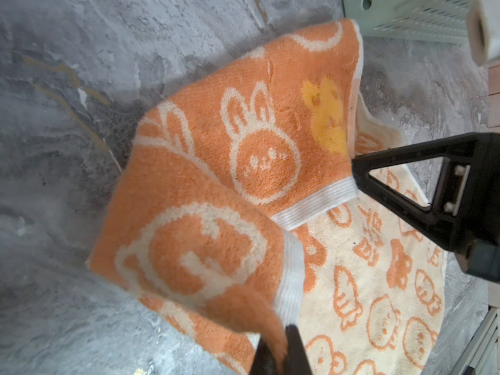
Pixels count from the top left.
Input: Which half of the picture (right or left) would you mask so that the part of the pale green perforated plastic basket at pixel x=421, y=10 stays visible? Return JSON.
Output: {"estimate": "left"}
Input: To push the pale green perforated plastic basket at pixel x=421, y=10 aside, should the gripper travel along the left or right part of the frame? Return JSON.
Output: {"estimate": "right"}
